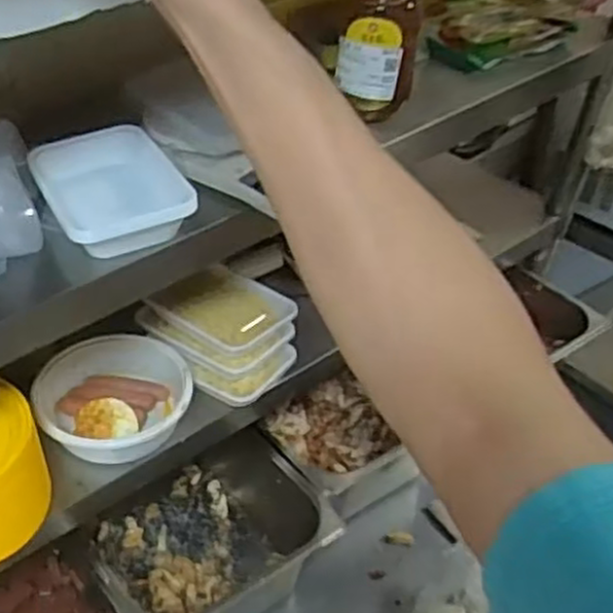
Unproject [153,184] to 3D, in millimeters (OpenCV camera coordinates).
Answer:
(-144, -108, 705)

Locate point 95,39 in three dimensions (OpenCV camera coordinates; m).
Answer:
(-0.235, -0.286, 0.857)

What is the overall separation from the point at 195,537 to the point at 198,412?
231 mm

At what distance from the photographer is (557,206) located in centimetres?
122.1

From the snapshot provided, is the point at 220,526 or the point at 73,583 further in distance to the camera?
the point at 220,526

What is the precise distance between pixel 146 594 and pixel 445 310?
712 millimetres

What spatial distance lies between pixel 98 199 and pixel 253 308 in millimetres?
230

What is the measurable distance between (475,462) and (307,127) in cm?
17.0

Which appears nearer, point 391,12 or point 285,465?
point 391,12

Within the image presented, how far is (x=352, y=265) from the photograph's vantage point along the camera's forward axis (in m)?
0.37

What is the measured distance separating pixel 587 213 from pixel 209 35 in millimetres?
1473

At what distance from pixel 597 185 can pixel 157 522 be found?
3.798 feet

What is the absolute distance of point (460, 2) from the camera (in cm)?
108.3

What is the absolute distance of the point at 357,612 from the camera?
0.95 meters

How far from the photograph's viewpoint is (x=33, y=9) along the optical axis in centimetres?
48.7

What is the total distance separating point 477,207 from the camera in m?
1.26

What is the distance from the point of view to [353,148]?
0.37 metres

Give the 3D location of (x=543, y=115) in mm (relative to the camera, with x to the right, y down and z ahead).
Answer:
(458, -368, 1721)

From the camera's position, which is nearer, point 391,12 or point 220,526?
point 391,12

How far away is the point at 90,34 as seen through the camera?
33.68 inches

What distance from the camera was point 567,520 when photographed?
298mm
